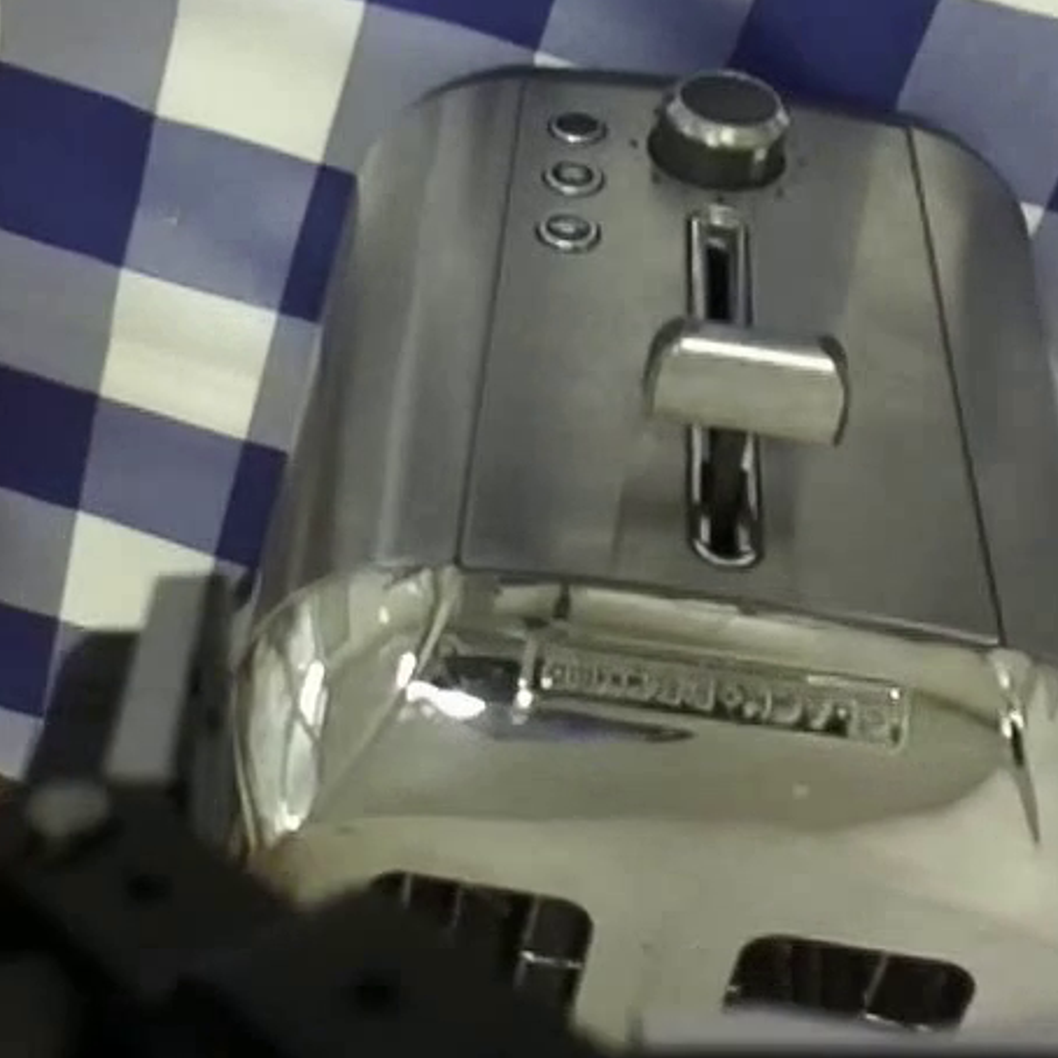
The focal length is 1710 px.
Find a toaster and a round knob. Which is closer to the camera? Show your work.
Toaster: at (690, 693), depth ~ 25.0 cm
Round knob: at (721, 127), depth ~ 32.3 cm
Compare the depths: 25.0 < 32.3
Closer to the camera: toaster
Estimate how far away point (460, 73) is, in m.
0.385
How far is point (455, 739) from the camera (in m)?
0.253
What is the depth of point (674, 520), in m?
0.263
